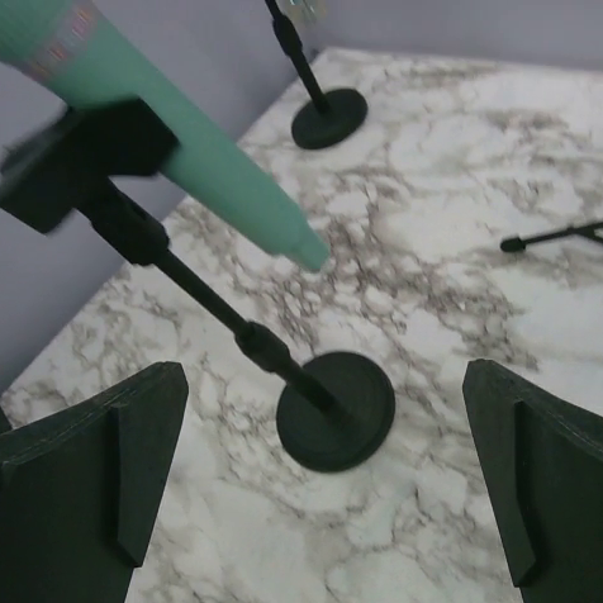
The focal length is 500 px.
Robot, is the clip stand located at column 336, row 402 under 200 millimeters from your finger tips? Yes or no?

No

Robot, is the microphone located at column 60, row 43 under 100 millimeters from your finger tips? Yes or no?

No

